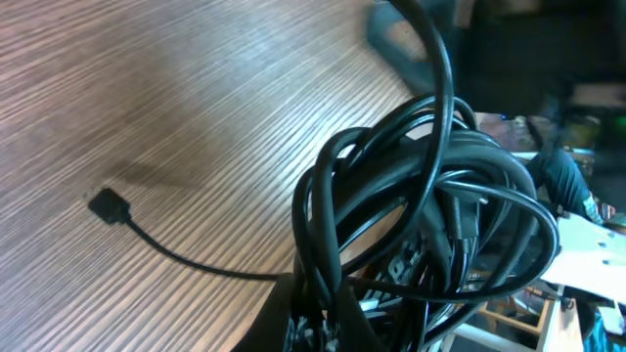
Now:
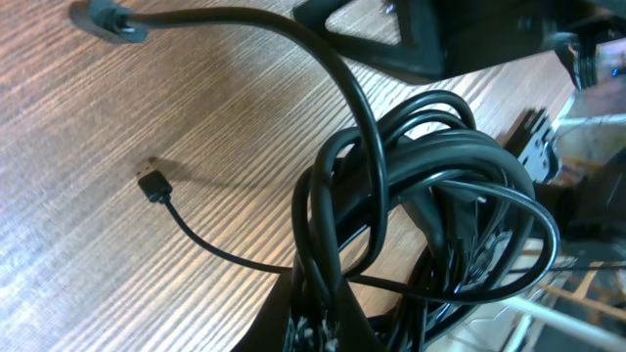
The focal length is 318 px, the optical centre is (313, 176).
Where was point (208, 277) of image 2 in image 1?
[156, 299]
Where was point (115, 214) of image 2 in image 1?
[59, 234]
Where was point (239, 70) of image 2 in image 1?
[198, 96]
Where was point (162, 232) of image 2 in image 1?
[110, 252]
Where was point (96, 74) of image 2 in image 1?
[50, 90]
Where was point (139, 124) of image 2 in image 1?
[93, 142]
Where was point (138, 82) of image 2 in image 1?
[95, 101]
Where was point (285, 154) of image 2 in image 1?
[237, 176]
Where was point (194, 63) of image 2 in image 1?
[154, 86]
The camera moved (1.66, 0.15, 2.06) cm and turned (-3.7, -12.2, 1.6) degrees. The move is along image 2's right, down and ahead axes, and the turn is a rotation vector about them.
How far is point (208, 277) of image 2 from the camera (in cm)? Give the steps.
Same point in image 1: (156, 299)
Lens distortion: small
Without the rotation = (156, 299) rotated by (3.7, 12.2, -1.6) degrees = (238, 271)
Shift in x = 238 - 208 = 30 px
Pixels from centre = 238 - 313 = -75 px
Depth = (focal length · move right - pixels from centre · move ahead) / shift = (318 · 1.66 - (-75) · 2.06) / 30 = (527.88 - (-154.5)) / 30 = 682.38 / 30 = 22.7 cm
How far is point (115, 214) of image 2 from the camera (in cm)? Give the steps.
Same point in image 1: (59, 234)
Lens distortion: small
Without the rotation = (59, 234) rotated by (3.7, 12.2, -1.6) degrees = (158, 212)
Shift in x = 158 - 115 = 43 px
Pixels from centre = 158 - 313 = -155 px
Depth = (focal length · move right - pixels from centre · move ahead) / shift = (318 · 1.66 - (-155) · 2.06) / 43 = (527.88 - (-319.3)) / 43 = 847.18 / 43 = 19.7 cm
